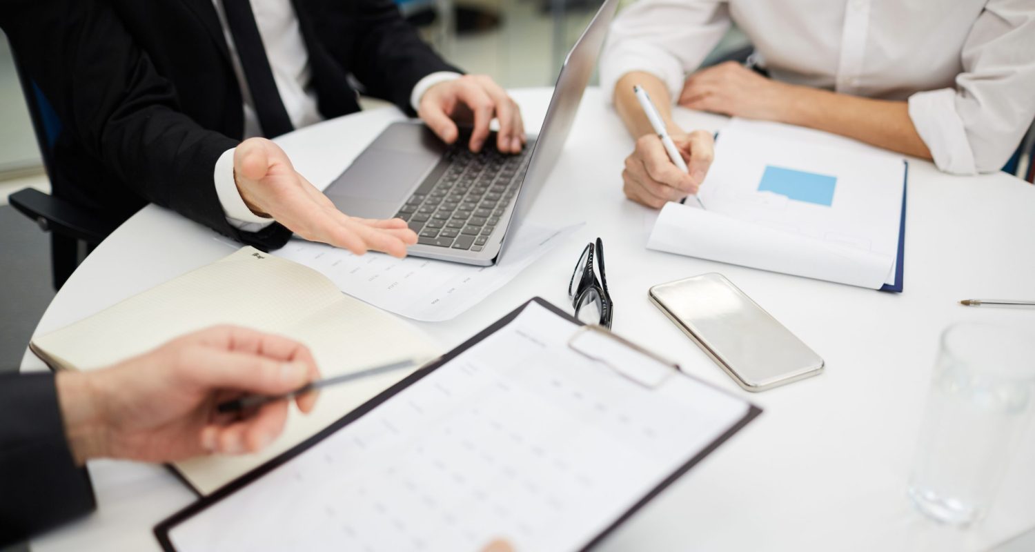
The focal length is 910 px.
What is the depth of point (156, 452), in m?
0.49
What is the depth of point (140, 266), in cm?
67.3
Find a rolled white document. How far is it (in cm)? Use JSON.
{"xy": [765, 248], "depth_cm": 67.6}
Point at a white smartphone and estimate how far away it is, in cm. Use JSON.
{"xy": [735, 332], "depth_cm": 60.7}
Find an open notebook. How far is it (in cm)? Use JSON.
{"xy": [260, 310], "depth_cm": 59.7}
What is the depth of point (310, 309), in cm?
60.2
